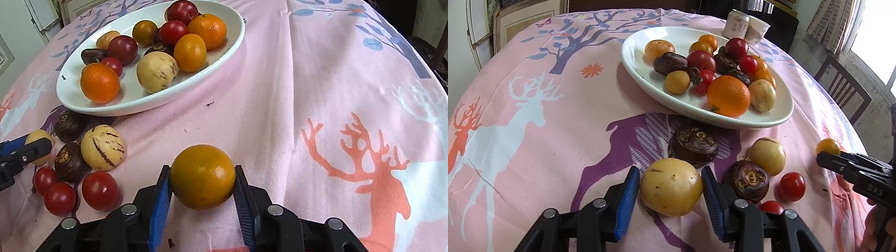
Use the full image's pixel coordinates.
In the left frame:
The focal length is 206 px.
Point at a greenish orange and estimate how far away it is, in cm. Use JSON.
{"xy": [202, 176], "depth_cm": 9.9}
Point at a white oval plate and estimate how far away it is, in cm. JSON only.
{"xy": [135, 109], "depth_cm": 17.0}
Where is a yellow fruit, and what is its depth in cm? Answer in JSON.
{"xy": [38, 139], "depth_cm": 16.4}
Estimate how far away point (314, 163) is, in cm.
13.5
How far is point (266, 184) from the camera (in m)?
0.13
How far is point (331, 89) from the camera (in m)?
0.17
